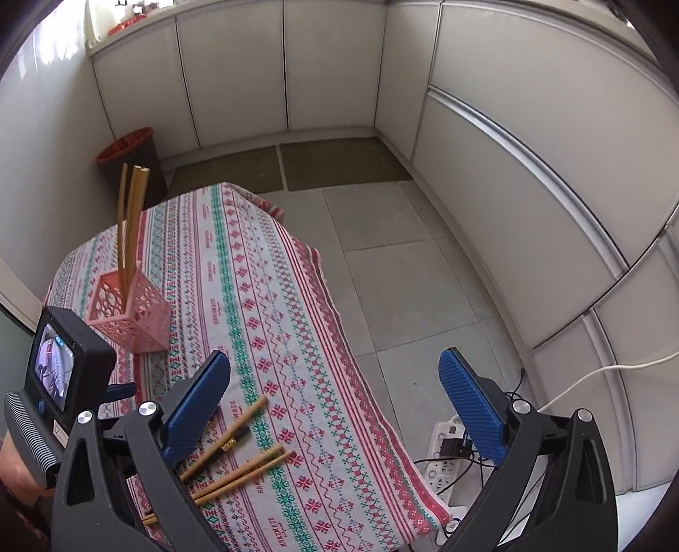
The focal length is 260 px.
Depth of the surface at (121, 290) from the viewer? 9.6in
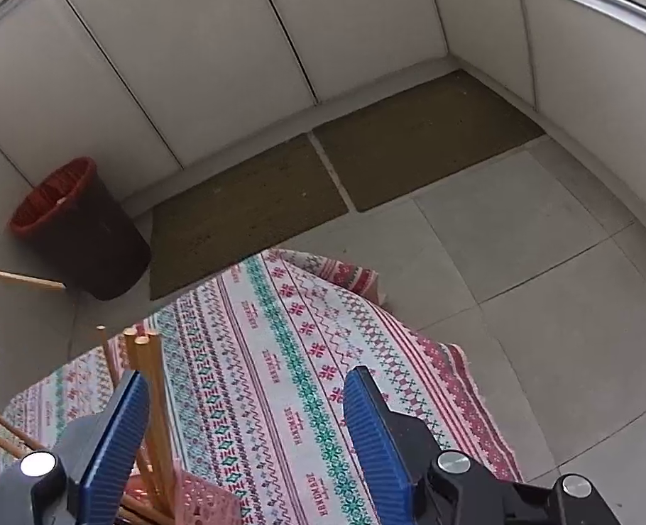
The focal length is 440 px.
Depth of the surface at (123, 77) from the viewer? 36.5in
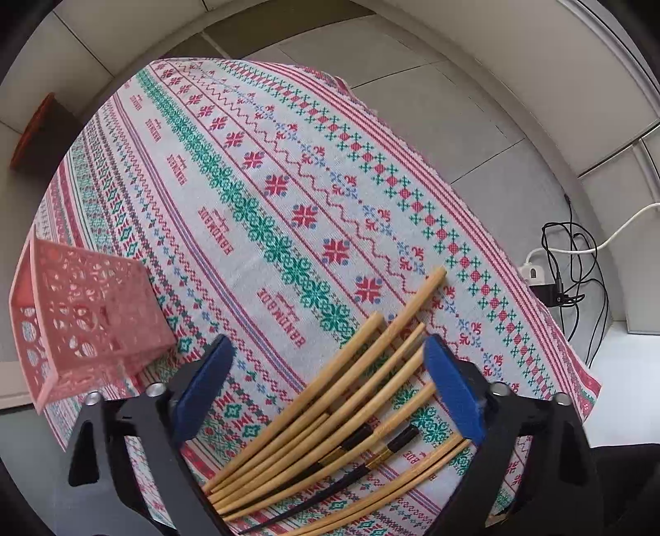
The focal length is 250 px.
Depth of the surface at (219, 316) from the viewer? 6.3in
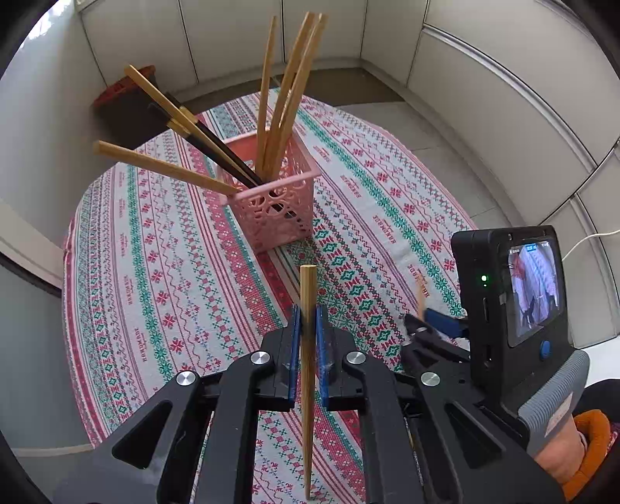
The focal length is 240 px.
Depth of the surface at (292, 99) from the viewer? 7.0in
